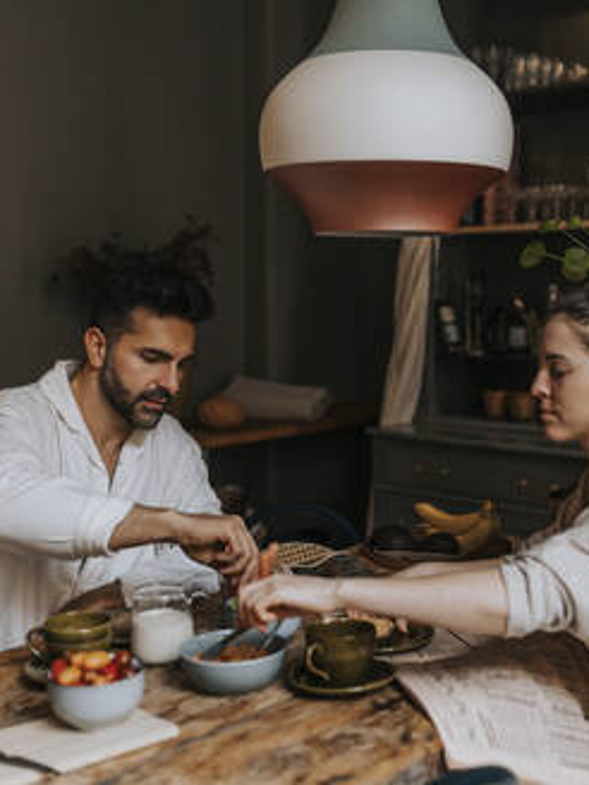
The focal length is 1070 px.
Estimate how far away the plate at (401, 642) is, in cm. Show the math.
Opposite edges: (376, 647), (434, 633)
Physical size ≈ 10.1 cm
Size in the image = √((434 − 376)² + (647 − 633)²) = 60 px
Depth = focal length × physical size / size in the image = 1070 × 10.1 / 60 = 180.1 cm
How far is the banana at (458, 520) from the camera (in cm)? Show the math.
Opposite edges: (414, 512), (494, 512)
Physical size ≈ 18.7 cm
Size in the image = 494 − 414 = 80 px
Depth = focal length × physical size / size in the image = 1070 × 18.7 / 80 = 250.1 cm
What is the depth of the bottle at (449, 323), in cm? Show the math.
Opposite edges: (444, 302), (454, 349)
Physical size ≈ 17.4 cm
Size in the image = √((454 − 444)² + (349 − 302)²) = 48 px
Depth = focal length × physical size / size in the image = 1070 × 17.4 / 48 = 387.9 cm
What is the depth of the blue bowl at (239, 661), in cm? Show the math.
Opposite edges: (180, 658), (292, 640)
Physical size ≈ 16.7 cm
Size in the image = √((292 − 180)² + (658 − 640)²) = 113 px
Depth = focal length × physical size / size in the image = 1070 × 16.7 / 113 = 158.1 cm
